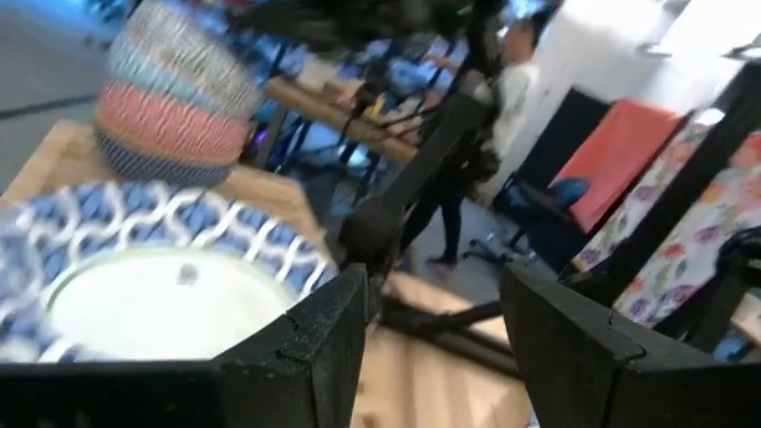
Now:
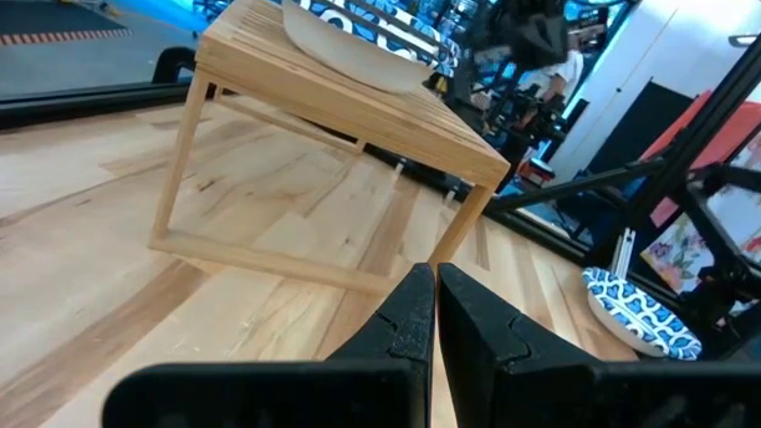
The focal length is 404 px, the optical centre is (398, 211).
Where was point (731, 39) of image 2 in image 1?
[638, 48]
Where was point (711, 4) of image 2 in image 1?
[619, 13]
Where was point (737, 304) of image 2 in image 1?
hidden
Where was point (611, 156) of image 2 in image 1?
[539, 160]
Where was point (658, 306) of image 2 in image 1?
out of view
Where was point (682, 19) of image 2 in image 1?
[596, 27]
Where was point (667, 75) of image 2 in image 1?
[586, 81]
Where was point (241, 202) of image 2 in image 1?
out of view
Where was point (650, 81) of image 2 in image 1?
[572, 88]
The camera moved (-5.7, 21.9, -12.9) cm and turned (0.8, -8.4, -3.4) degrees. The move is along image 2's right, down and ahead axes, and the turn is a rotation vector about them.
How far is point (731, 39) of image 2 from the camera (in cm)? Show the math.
In image 1: (638, 48)
Lens distortion: small
With the camera's turn undone = (638, 48) rotated by (-0.8, 8.4, 3.4) degrees = (735, 55)
Parallax in y = 55 - 39 = 16 px
Pixels from centre = 55 - 211 = -156 px
Depth = (focal length × move down - pixels from centre × move ahead) / parallax = (404 × 21.9 - (-156) × (-12.9)) / 16 = (8847.6 - 2012.4) / 16 = 6835.2 / 16 = 427.2 cm
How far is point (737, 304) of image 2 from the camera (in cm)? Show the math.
In image 1: hidden, so can't triangulate
Depth by eye ≈ 77.6 cm
